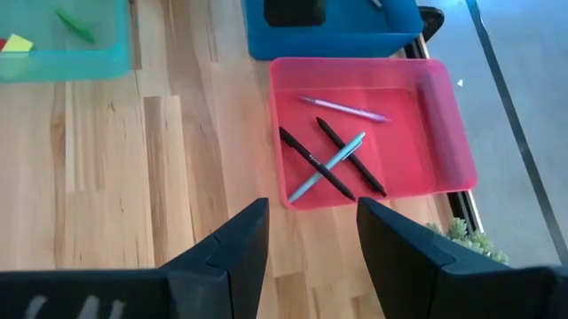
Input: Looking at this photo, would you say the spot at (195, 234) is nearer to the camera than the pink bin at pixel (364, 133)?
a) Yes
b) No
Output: a)
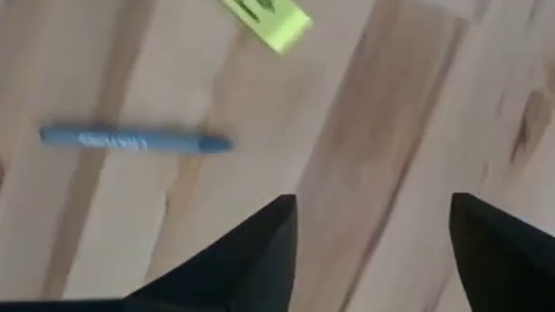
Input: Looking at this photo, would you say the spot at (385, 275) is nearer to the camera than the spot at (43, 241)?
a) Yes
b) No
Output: a)
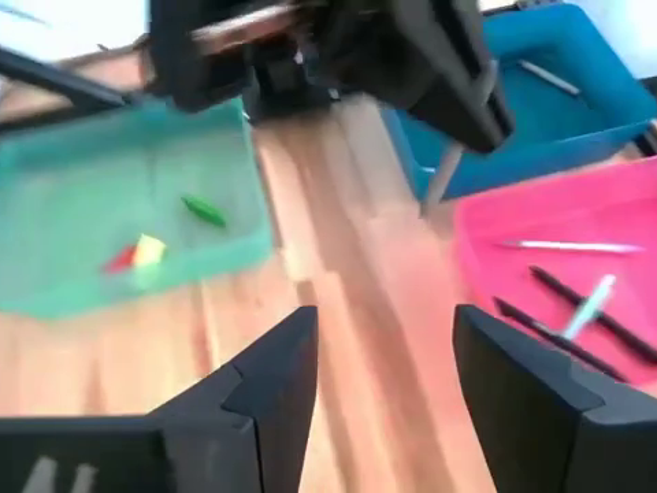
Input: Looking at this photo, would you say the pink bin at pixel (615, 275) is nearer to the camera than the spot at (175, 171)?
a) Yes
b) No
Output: a)
